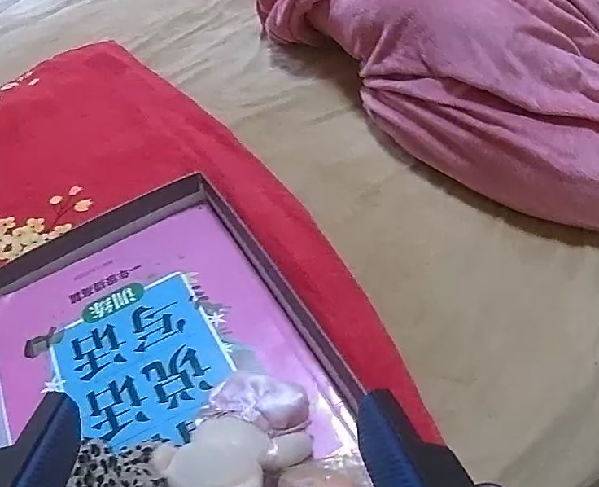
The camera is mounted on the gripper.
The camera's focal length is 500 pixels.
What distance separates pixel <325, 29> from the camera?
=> ~51.5 cm
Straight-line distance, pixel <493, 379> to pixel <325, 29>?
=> ~39.7 cm
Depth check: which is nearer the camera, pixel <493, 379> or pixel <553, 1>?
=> pixel <493, 379>
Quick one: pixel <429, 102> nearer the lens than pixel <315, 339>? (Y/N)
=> N
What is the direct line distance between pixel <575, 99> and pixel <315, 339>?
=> ~29.1 cm
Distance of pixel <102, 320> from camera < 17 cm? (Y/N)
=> N
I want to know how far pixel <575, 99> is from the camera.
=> ~35.8 cm
